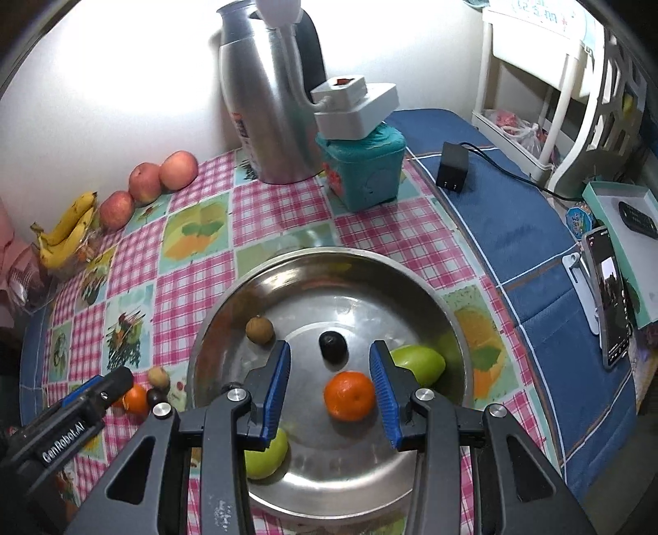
(1) Please identify which of the spot at column 156, row 275 and the steel bowl @ column 230, row 313 is nearest the camera.
Solution: the steel bowl @ column 230, row 313
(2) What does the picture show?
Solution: A two-jawed gripper is held over a metal bowl of fruit on a colourful tablecloth.
(3) Estimate the true distance between the tan fruit @ column 260, row 329 and the charger @ column 452, row 167. Report lengths in centimetres.
Solution: 28.4 centimetres
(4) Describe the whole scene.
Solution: Black gripper jaws with blue pads reach over a metal bowl holding several fruits, on a table with a pink checked, fruit-patterned cloth. More fruit, including bananas, lies to the left, and a steel jug and a teal container stand at the back. On the right, a phone and a black adapter rest near the blue edge of the cloth.
(5) Find the distance between the tan fruit @ column 260, row 329 and the camera. Report lengths in centimetres.
Solution: About 21.2 centimetres.
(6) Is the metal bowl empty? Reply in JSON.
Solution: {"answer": "no"}
(7) From the camera's viewpoint, is the dark plum-like fruit @ column 332, row 346 closer in than the charger @ column 452, row 167? (Y/N)
Solution: Y
